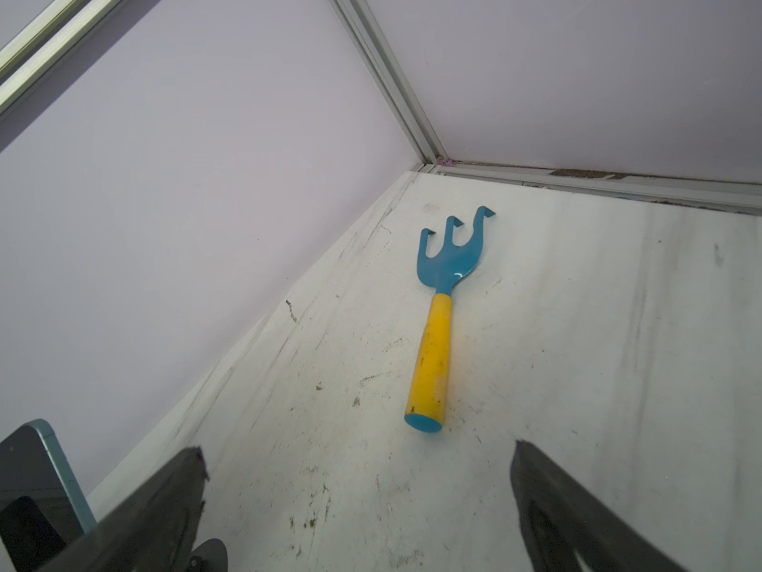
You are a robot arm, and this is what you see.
From the camera's point of view, which way should the gripper move to reach the phone, right or left? left
Suppose a camera move to centre the phone is too small. Which side of centre will the phone still be on, left or right? left
Swiping the yellow handle toward the gripper: left or right, from the camera's view? left
